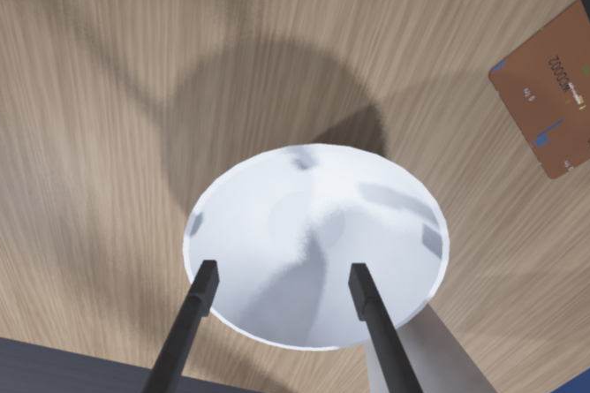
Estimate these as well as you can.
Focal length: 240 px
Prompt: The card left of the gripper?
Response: no

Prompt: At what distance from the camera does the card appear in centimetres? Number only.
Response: 13.1

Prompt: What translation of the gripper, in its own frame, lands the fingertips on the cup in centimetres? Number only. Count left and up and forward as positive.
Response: [-8.4, -5.8, -2.1]

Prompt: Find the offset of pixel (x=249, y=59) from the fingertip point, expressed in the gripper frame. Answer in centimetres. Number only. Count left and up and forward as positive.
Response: [+2.1, +9.4, +6.6]

